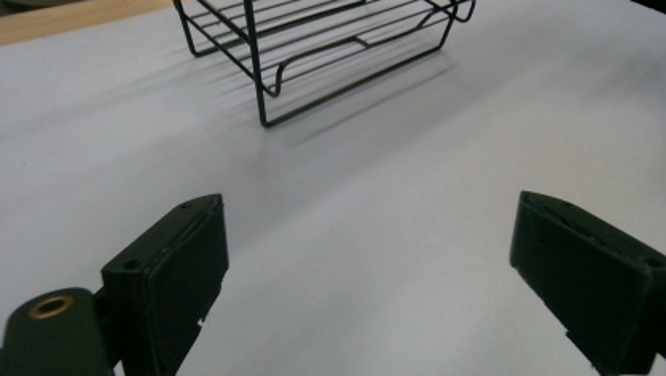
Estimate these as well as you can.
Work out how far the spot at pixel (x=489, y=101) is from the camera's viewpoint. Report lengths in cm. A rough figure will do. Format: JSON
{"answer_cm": 28}
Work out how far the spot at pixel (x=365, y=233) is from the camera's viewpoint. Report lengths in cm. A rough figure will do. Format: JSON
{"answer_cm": 20}
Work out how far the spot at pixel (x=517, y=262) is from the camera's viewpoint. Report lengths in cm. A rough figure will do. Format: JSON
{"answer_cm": 9}
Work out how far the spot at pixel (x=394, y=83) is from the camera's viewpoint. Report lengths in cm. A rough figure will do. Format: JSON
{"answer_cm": 29}
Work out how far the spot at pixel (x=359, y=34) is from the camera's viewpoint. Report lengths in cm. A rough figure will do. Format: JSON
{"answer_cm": 33}
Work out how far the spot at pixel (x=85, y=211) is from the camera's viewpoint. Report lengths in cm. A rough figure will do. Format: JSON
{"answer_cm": 19}
